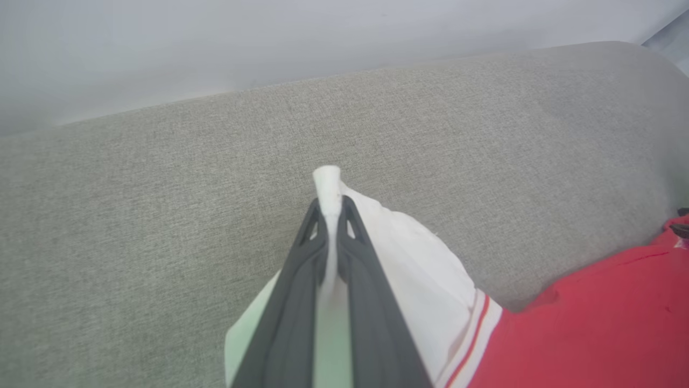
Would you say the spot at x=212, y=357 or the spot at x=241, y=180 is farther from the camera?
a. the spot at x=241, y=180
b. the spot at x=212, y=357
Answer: a.
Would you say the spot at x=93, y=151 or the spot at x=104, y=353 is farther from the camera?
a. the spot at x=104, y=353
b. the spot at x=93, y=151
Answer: b.
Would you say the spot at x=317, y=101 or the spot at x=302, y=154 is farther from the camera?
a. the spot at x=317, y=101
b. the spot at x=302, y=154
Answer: a.
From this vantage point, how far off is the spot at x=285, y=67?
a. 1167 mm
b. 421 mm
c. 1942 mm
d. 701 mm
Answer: b.
